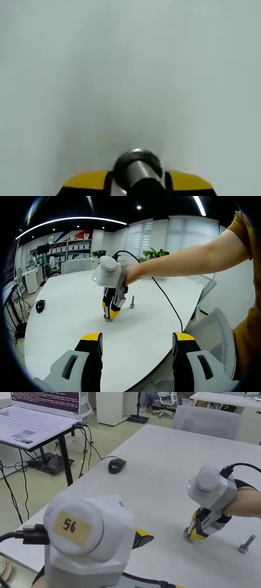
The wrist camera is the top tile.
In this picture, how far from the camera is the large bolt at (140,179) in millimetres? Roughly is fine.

approximately 78 millimetres

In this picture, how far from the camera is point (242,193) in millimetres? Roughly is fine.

approximately 138 millimetres

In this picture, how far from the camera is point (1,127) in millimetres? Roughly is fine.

approximately 141 millimetres

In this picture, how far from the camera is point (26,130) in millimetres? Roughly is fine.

approximately 142 millimetres

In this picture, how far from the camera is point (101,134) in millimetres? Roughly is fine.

approximately 145 millimetres

